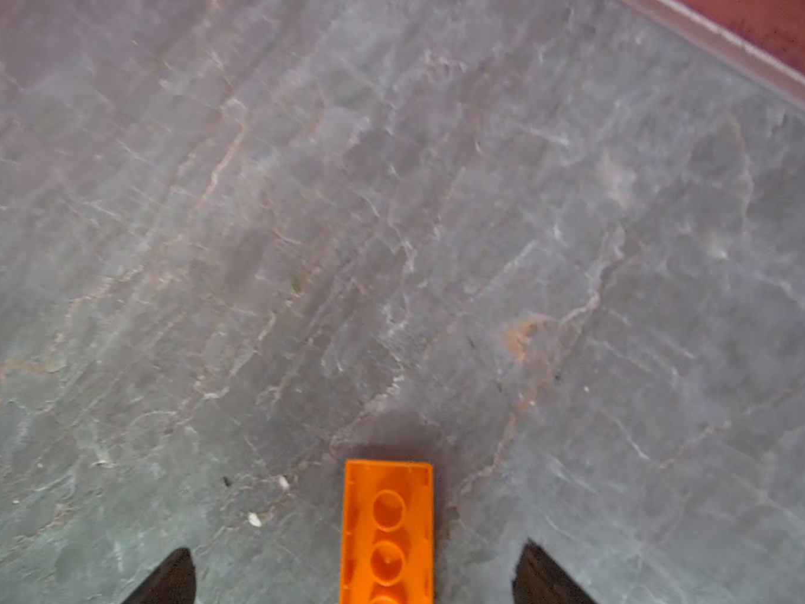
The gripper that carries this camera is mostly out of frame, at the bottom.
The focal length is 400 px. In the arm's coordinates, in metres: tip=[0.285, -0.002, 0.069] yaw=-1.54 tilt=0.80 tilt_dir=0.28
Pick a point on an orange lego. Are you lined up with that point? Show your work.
Orange lego: at (386, 528)
Going straight down, the gripper lands at: (381, 541)
Offset right in the image ~ 0.002 m
Offset up in the image ~ 0.004 m
Image right, in the arm's axes = (cos(yaw), sin(yaw)) = (cos(-1.54), sin(-1.54)) = (0.031, -1.000)
Image up, in the arm's axes = (-sin(yaw), cos(yaw)) = (1.000, 0.031)
Move = offset right * image right + offset up * image up = 0.002 * (0.031, -1.000) + 0.004 * (1.000, 0.031) = (0.004, -0.002) m
Goal = tip + move = (0.285, -0.002) + (0.004, -0.002) = (0.289, -0.004) m
Length of the move = sqrt(0.004**2 + (-0.002)**2) = 0.004 m
Lined up (within 0.02 m)? 0.004 < 0.02, so yes
